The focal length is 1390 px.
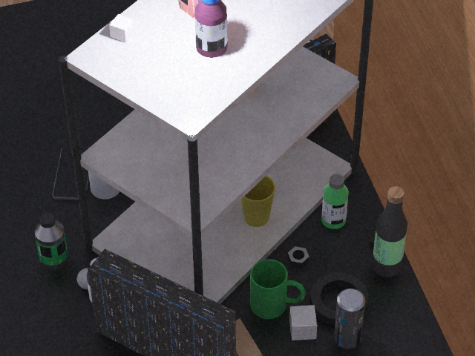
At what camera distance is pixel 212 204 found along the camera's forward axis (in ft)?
8.43

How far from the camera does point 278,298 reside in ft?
8.86

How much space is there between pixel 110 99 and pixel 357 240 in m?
0.67

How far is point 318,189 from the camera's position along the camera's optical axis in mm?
2938

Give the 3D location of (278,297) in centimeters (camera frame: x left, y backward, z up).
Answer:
(-8.0, -269.6, -23.1)

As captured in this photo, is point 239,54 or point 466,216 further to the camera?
point 466,216

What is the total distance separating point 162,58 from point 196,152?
0.673ft

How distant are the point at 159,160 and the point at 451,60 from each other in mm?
693

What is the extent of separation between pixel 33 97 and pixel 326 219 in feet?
2.45

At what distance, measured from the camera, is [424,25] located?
3.04 m

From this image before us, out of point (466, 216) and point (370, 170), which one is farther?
point (370, 170)

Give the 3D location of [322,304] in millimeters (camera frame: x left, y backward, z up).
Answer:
(-167, -2736, -249)

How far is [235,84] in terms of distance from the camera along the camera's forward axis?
94.65 inches

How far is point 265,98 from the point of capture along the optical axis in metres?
2.75

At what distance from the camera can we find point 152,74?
95.28 inches

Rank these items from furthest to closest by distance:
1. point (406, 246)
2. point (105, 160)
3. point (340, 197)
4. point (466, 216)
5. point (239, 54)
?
point (406, 246) > point (466, 216) > point (340, 197) > point (105, 160) > point (239, 54)

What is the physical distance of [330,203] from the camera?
9.290ft
